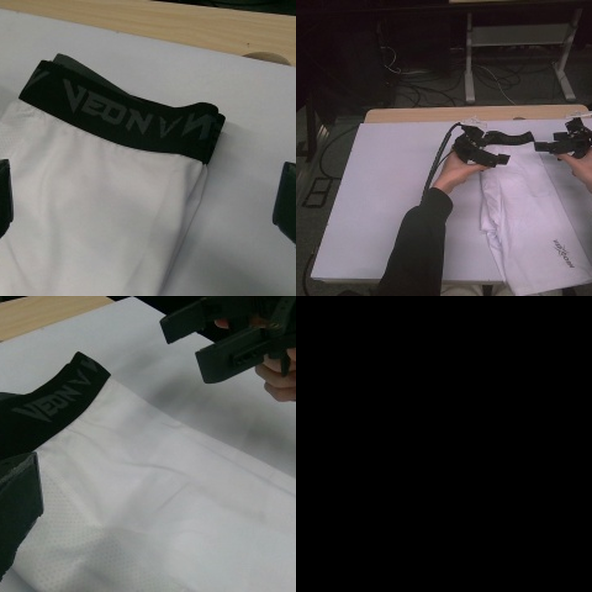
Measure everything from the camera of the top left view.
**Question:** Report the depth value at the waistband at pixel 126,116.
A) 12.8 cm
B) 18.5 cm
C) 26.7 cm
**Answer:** B

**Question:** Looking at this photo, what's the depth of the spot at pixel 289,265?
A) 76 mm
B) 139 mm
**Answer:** B

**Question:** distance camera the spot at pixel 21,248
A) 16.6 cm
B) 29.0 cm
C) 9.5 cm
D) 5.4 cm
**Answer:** A

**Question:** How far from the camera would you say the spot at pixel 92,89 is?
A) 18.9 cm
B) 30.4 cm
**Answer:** A

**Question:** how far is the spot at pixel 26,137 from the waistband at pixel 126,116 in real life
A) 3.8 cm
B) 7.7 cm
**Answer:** B

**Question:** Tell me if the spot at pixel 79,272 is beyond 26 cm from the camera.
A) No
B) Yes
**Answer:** A

